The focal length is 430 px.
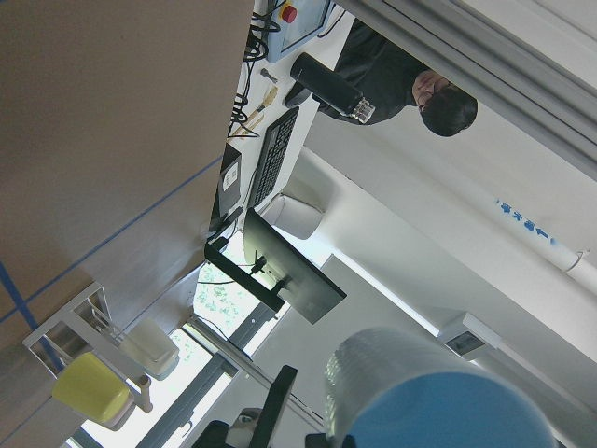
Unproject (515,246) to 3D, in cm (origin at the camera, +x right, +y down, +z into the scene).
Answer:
(120.2, 11.3, 240.8)

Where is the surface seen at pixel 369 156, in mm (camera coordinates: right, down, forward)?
(411, -406, 2512)

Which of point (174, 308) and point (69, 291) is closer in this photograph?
point (69, 291)

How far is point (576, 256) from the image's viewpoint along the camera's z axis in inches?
90.39

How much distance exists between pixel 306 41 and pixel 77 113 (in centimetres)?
66.4

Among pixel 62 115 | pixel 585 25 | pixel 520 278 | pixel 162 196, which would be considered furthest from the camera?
pixel 520 278

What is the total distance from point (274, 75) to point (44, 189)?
685 millimetres

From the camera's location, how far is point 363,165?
2474 millimetres

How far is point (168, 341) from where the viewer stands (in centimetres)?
74.7

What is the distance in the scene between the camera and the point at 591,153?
1.355 feet

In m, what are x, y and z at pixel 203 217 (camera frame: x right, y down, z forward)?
(-0.203, -0.020, 0.924)

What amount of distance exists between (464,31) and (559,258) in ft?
7.536

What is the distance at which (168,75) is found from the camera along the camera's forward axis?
505mm

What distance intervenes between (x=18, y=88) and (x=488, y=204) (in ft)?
7.905

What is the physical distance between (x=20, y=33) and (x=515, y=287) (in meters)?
2.439

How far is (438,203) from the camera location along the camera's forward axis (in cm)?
244.8

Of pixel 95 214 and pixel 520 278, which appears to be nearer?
pixel 95 214

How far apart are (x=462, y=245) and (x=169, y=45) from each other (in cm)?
216.2

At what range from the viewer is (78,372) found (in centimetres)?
61.9

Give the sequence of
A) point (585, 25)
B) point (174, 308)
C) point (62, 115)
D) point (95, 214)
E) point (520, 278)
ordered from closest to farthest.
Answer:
point (62, 115), point (95, 214), point (174, 308), point (585, 25), point (520, 278)

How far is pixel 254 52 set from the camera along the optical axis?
729 millimetres

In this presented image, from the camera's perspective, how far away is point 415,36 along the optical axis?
44.1 centimetres

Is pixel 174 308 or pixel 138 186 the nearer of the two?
pixel 138 186
